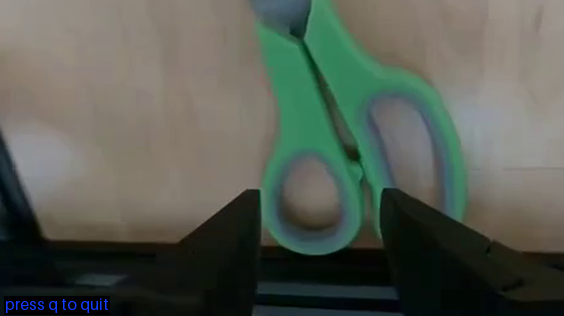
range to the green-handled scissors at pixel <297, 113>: 5.4 inches
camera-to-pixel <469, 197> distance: 6.0 inches
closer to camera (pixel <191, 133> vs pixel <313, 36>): Pixel <313, 36>
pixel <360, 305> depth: 6.8 inches
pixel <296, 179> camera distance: 6.3 inches
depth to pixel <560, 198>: 5.8 inches
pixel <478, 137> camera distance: 5.6 inches
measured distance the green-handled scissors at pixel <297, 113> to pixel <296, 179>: 1.3 inches
